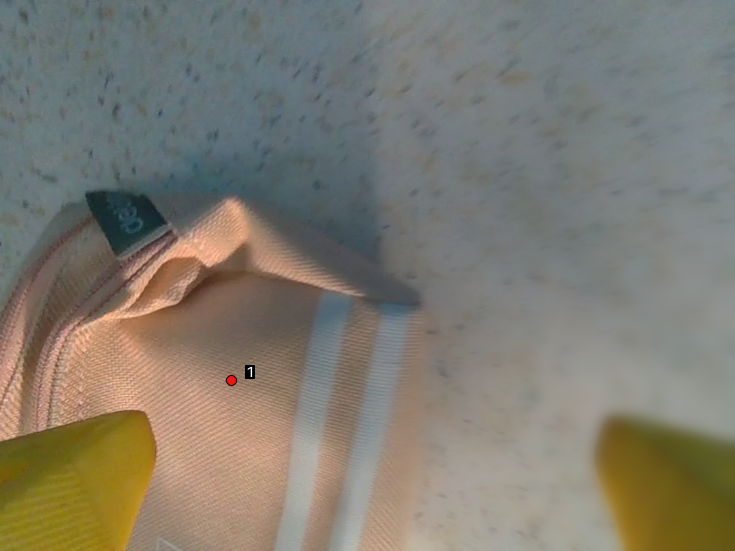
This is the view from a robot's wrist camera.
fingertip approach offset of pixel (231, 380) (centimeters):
1.5
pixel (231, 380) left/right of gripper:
left
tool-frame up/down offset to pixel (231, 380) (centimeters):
0.2 up
